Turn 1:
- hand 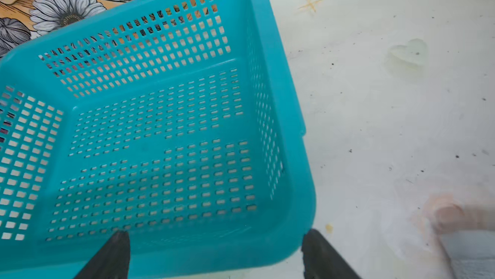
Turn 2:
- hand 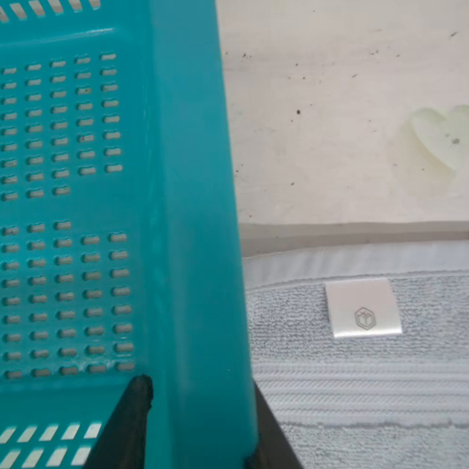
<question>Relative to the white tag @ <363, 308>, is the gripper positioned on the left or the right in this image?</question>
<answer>Left</answer>
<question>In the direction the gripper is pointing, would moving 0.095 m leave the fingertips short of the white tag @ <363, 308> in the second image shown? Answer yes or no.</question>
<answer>No</answer>
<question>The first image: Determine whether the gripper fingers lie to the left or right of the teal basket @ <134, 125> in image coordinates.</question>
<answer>Right</answer>
